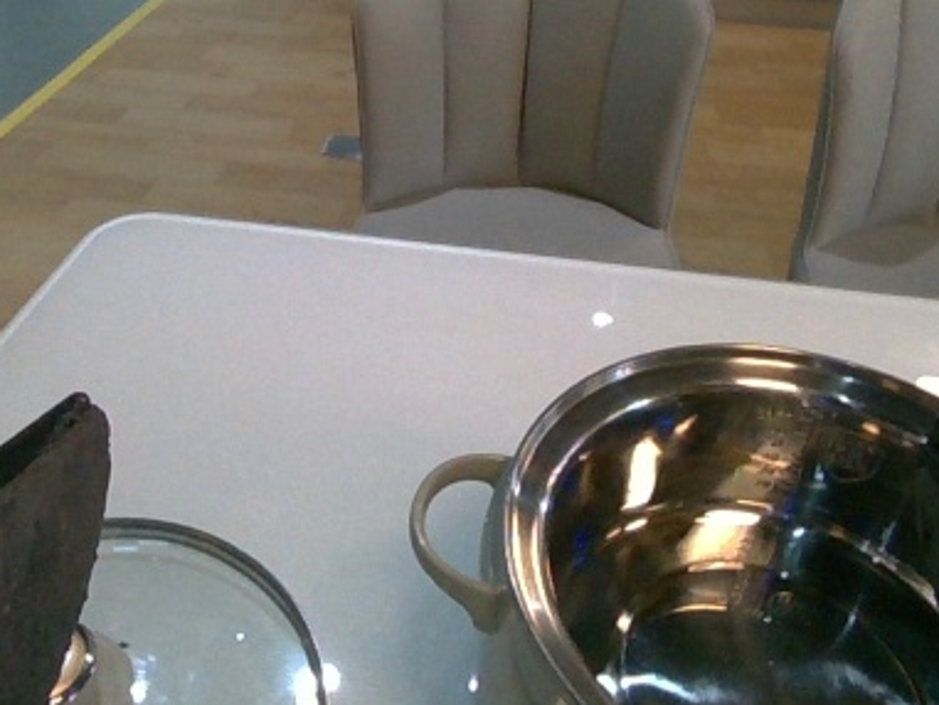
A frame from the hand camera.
The move that takes the tool tip to the pot at (x=711, y=612), in its own frame, is 129 millimeters right, 314 millimeters down and 230 millimeters forward.
